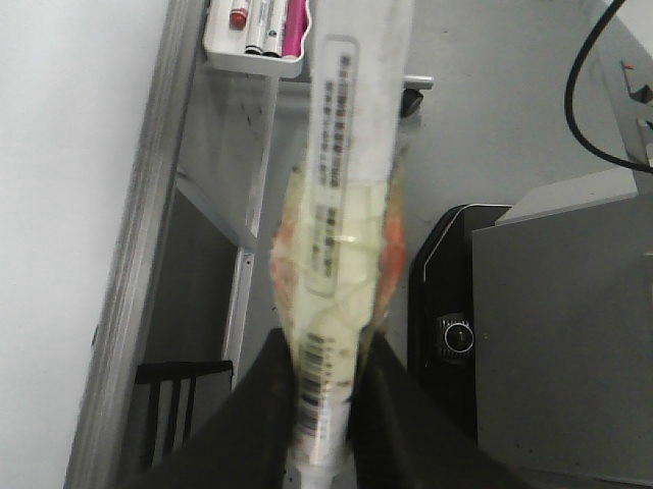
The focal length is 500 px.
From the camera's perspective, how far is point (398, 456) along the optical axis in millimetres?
68

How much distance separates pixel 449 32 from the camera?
1230 mm

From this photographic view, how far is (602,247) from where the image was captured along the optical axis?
22.71 inches

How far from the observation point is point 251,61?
42.3cm

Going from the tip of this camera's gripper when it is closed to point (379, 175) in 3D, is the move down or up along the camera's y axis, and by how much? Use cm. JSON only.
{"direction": "up", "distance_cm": 4.1}

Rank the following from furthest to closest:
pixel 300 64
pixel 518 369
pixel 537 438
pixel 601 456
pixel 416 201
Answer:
pixel 416 201, pixel 518 369, pixel 537 438, pixel 601 456, pixel 300 64

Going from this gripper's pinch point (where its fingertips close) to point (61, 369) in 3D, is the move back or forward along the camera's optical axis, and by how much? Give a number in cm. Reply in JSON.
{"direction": "forward", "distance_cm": 9.5}

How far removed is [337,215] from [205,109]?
38.0 centimetres

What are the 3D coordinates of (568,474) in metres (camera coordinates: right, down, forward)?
(0.275, 0.285, 0.578)

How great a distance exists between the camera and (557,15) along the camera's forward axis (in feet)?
4.059

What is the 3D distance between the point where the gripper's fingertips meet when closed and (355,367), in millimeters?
18

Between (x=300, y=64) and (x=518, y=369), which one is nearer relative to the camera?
(x=300, y=64)

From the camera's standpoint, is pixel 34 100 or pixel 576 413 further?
pixel 576 413

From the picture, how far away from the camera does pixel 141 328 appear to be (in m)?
0.236

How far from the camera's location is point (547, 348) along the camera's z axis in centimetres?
64.2

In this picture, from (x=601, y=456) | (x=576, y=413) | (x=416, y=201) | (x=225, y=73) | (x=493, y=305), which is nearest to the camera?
(x=225, y=73)

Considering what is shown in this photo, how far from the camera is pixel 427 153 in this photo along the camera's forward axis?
115.3 centimetres

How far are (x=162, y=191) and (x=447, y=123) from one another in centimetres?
101.4

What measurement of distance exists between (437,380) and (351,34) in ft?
2.949

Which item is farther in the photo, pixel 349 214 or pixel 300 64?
pixel 300 64

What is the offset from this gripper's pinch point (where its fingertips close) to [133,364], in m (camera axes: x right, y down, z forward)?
(-0.088, 0.031, 0.115)

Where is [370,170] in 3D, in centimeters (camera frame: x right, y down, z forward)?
(0.7, -0.9, 8.4)

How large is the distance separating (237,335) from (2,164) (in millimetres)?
445

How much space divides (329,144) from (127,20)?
0.211 metres

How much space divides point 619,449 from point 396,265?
21.66 inches

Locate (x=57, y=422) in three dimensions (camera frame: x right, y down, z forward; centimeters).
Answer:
(-11.0, 8.1, 20.8)

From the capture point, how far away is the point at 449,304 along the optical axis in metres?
0.906
